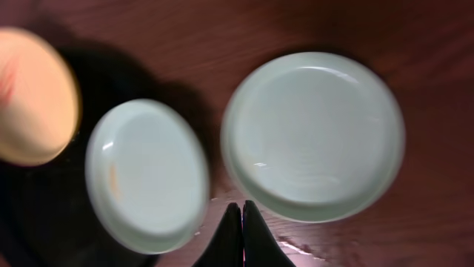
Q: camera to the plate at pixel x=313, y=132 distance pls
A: about 27 cm
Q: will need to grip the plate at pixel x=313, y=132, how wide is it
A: about 19 cm
